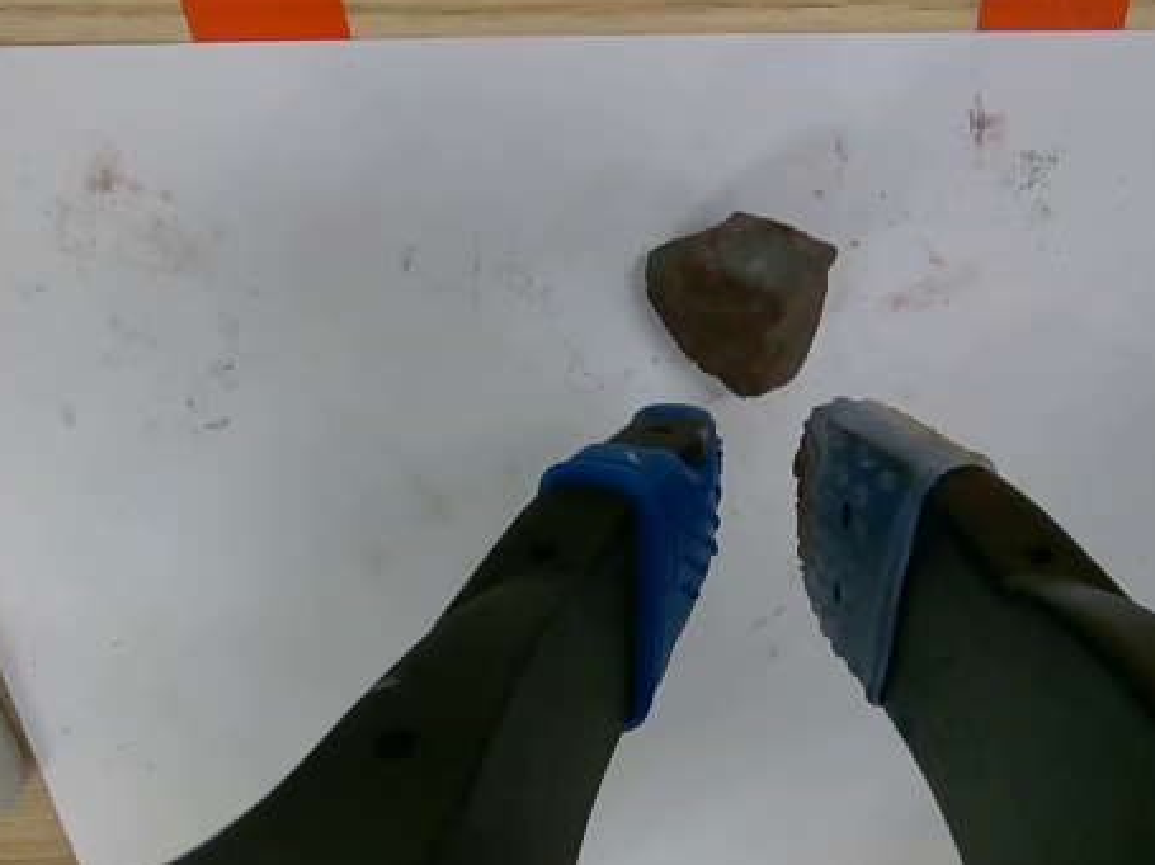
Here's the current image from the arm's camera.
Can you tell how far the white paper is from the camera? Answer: 0.146 m.
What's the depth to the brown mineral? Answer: 0.129 m.
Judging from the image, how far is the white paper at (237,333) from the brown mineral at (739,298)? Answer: 0.075 m.
